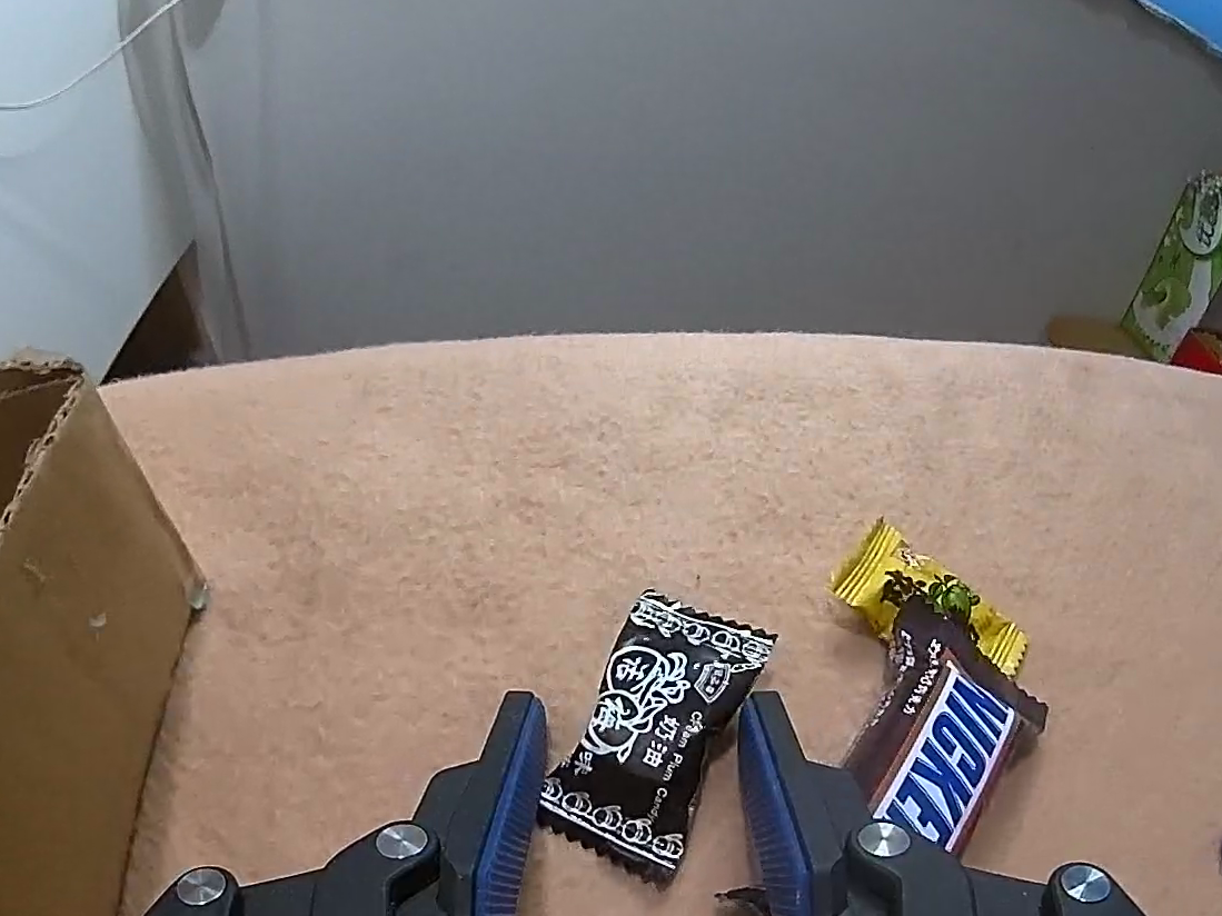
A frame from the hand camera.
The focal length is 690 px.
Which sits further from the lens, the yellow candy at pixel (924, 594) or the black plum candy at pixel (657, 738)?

yellow candy

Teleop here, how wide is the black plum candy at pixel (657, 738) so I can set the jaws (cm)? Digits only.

2.2

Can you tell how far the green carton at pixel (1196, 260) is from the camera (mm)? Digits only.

589

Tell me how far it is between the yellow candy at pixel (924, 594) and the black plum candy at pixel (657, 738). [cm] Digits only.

6.6

